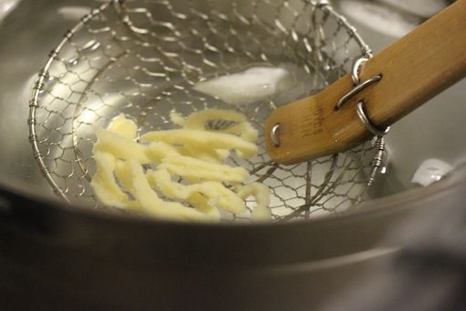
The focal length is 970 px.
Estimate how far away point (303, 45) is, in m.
0.480
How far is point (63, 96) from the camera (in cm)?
45.7
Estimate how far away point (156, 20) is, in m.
0.487
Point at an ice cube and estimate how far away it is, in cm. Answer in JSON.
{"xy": [246, 85], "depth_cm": 46.3}
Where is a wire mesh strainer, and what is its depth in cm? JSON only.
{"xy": [190, 53], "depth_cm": 48.1}
